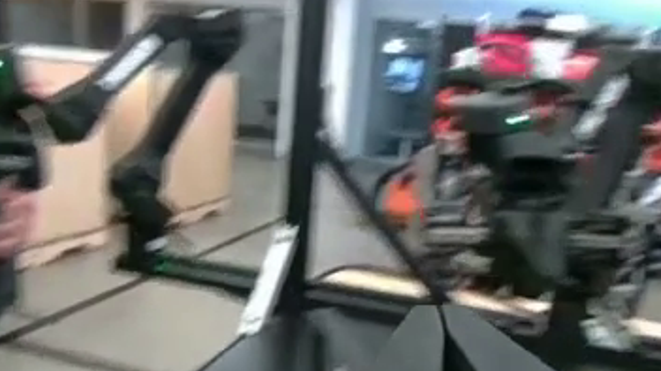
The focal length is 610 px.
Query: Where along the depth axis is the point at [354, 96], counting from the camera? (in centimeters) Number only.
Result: 454.1
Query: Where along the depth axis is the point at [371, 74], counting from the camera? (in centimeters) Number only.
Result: 447.8
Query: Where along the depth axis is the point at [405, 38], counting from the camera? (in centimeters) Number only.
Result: 437.0
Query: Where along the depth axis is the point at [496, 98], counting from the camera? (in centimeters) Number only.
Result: 56.7
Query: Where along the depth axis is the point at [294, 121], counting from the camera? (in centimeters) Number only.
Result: 76.3
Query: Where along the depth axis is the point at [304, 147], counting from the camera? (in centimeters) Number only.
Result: 76.8
